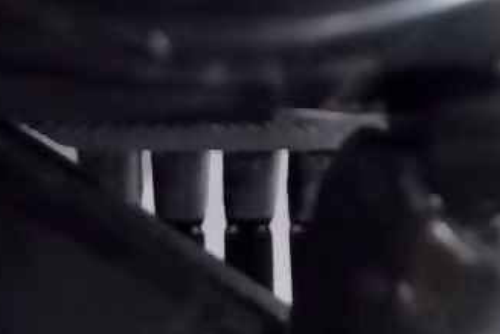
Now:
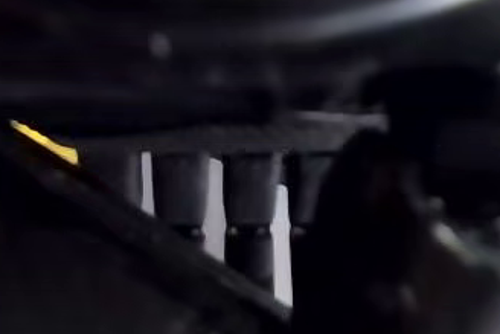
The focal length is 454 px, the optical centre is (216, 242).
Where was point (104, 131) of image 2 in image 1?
on the gripper
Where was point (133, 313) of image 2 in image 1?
moved
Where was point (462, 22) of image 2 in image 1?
on the gripper
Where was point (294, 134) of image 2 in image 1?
on the gripper
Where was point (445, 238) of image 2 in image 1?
on the gripper
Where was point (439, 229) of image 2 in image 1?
on the gripper
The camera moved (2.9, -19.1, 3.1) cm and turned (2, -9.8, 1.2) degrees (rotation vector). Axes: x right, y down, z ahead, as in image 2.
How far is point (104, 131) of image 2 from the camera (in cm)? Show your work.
In image 1: it moves with the camera, so can't triangulate
Depth by eye: about 6.5 cm
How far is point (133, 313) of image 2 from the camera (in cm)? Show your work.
In image 1: it moved, so can't triangulate
Depth by eye: about 8.2 cm
